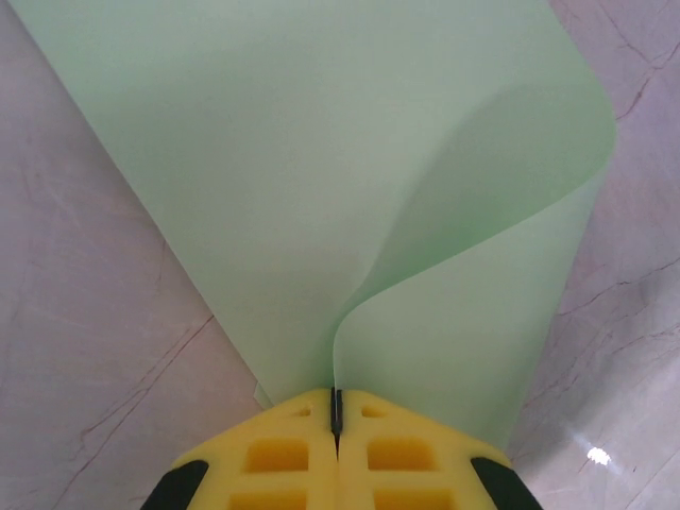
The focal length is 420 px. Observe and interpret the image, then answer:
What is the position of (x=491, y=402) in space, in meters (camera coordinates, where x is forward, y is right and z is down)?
(0.114, 0.043, 0.040)

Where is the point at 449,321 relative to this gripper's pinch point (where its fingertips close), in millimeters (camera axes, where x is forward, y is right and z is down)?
(10, 28, -19)

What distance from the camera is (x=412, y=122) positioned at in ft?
0.297

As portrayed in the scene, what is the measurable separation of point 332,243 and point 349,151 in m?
0.019

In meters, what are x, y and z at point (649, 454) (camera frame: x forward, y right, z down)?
(0.160, 0.123, 0.077)

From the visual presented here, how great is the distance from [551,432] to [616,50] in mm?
115

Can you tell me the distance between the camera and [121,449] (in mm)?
77

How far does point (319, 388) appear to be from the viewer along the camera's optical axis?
0.091m

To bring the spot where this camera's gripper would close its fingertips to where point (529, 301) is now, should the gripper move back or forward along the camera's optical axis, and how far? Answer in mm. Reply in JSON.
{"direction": "forward", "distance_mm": 21}

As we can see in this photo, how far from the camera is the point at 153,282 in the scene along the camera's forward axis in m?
0.075

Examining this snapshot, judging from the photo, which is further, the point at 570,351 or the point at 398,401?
the point at 570,351

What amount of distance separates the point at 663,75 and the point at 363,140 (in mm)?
105

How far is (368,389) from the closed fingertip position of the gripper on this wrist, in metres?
0.009

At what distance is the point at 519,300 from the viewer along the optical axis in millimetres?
112

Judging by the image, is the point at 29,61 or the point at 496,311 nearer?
the point at 29,61

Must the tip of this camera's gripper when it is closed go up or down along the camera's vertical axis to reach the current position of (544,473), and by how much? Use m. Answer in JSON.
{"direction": "down", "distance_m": 0.035}

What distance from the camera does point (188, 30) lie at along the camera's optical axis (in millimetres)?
69

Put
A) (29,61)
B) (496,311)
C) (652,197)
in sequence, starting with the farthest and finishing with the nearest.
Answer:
1. (652,197)
2. (496,311)
3. (29,61)

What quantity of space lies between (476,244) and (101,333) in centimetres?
8.3

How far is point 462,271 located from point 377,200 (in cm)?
3.0

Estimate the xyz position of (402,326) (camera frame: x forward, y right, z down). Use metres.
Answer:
(0.097, 0.016, 0.016)

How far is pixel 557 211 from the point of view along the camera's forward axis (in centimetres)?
11.4

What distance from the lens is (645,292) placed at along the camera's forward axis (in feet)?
0.461

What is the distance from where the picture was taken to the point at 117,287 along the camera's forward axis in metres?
0.072

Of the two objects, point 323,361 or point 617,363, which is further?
point 617,363

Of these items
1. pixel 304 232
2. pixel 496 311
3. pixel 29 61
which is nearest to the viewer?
pixel 29 61

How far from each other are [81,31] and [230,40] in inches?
0.89
